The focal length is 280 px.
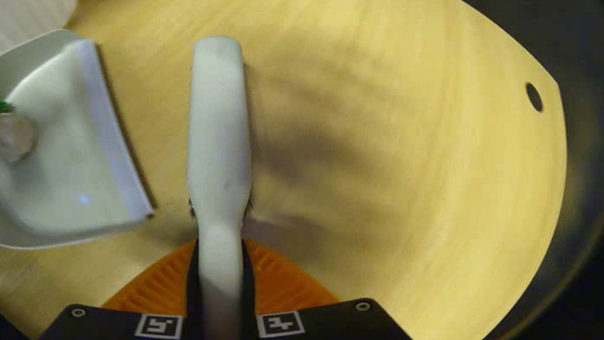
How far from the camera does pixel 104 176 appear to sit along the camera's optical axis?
159 millimetres

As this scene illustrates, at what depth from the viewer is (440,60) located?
0.250 metres

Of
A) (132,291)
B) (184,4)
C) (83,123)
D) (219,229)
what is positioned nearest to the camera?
(132,291)

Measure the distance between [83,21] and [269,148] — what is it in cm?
25.4

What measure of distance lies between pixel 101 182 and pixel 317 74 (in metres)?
0.193

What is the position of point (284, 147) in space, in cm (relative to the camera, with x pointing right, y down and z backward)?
(-1.2, -1.8, -19.4)

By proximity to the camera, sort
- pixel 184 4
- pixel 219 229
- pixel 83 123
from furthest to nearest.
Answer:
pixel 184 4, pixel 83 123, pixel 219 229

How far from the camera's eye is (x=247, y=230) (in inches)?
6.91

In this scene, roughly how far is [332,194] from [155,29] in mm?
224

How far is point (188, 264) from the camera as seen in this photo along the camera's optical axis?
0.373 ft

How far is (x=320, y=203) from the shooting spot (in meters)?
0.191

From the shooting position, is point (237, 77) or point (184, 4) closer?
point (237, 77)

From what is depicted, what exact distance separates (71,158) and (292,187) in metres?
0.168

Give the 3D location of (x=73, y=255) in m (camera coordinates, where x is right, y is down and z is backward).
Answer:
(-0.154, 0.082, -0.142)

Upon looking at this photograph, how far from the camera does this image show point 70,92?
0.527ft

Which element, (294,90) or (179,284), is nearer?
(179,284)

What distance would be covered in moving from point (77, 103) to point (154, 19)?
0.403 ft

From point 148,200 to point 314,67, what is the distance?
0.174 metres

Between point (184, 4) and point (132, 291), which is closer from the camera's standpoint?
point (132, 291)

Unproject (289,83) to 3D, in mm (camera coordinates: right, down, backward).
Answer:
(-8, -75, -206)

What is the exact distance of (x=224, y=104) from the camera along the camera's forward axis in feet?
0.459

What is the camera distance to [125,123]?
172 millimetres

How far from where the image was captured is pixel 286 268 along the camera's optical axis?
12.1cm
